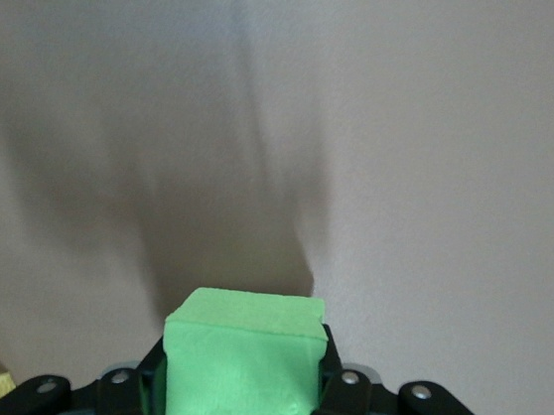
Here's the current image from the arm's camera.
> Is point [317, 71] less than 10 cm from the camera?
No.
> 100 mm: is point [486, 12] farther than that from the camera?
Yes.
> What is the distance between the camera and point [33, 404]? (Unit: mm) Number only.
98
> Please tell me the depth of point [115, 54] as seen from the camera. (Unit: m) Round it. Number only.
0.16
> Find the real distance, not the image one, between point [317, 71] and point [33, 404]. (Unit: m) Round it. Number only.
0.16
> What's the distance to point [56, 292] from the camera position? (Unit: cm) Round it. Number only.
18
